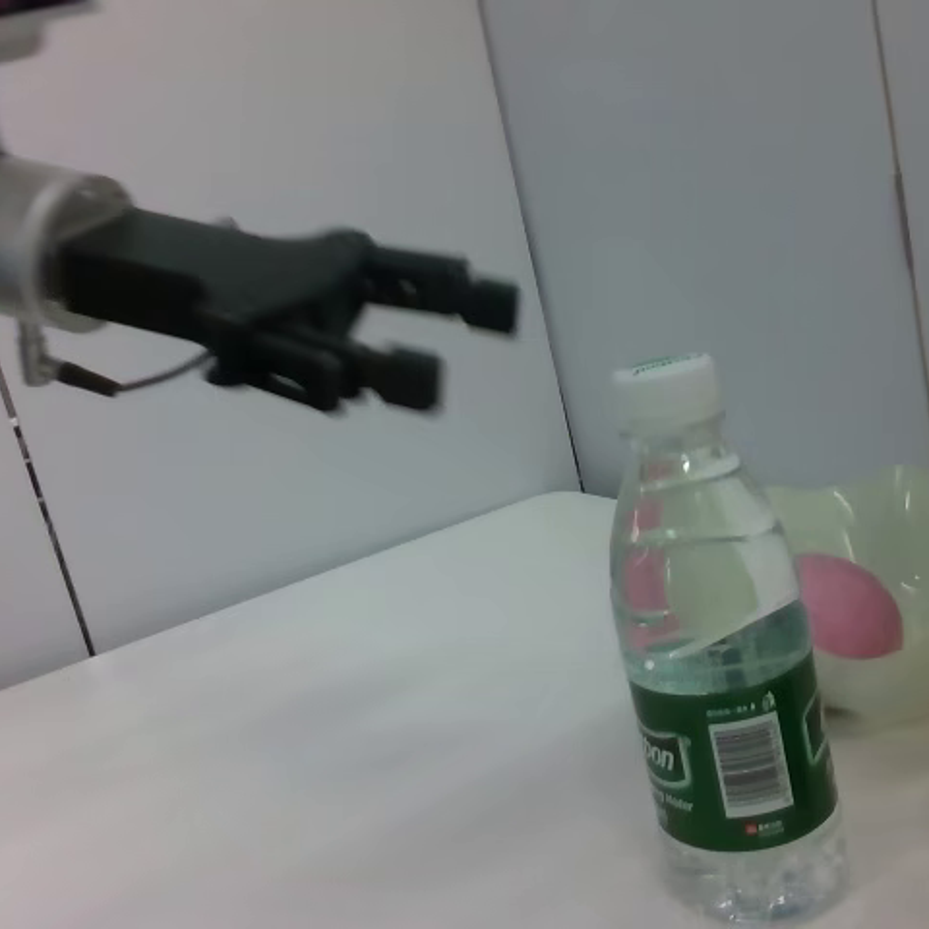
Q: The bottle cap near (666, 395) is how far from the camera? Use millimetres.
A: 342mm
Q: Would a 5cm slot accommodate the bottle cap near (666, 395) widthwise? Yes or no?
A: yes
